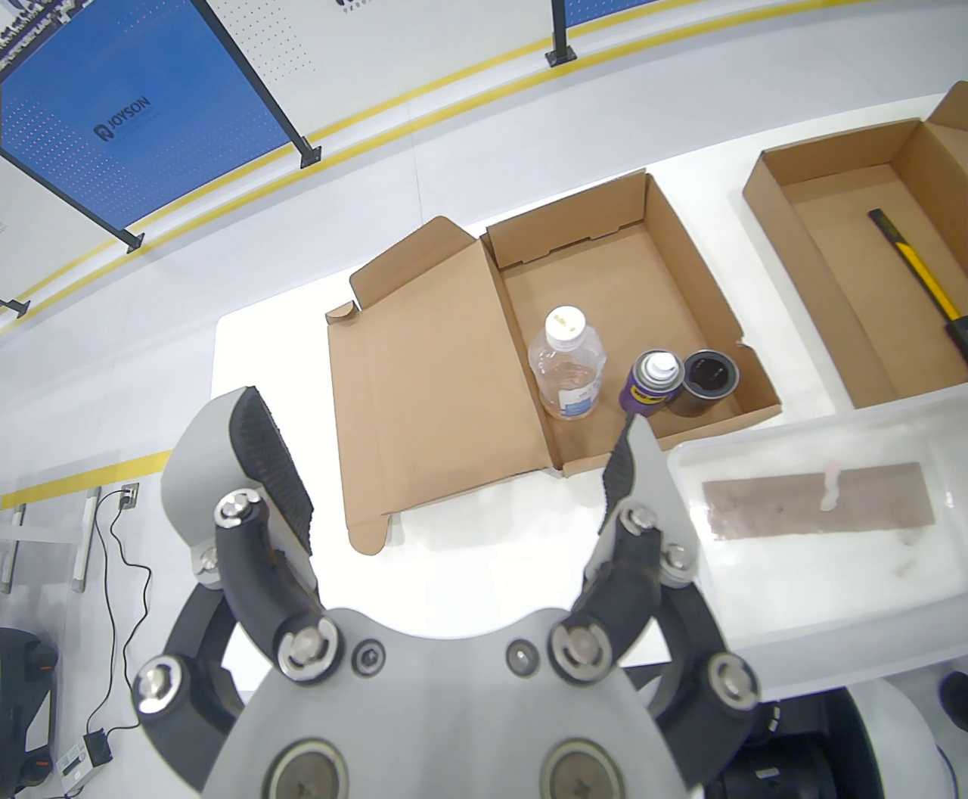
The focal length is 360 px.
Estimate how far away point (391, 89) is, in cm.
186.7
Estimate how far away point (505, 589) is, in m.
0.402
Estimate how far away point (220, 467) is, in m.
0.088
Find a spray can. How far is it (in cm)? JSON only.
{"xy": [656, 373], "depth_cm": 32.0}
